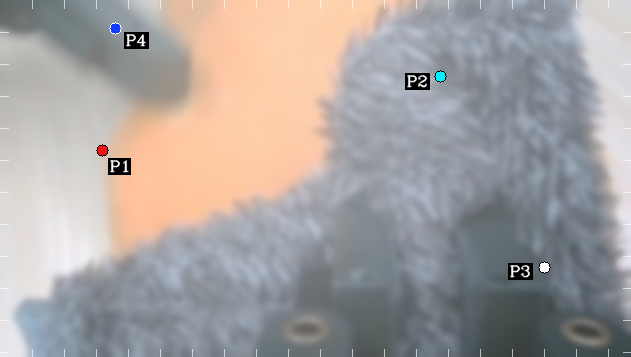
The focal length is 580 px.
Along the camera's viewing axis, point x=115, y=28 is 4.8 in out.
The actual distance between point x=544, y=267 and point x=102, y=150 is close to 8.6 in.
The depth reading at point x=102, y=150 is 10.4 in.
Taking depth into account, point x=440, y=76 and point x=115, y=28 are 2.7 in apart.
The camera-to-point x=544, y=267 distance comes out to 3.5 in.
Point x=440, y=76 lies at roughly 3.6 in from the camera.
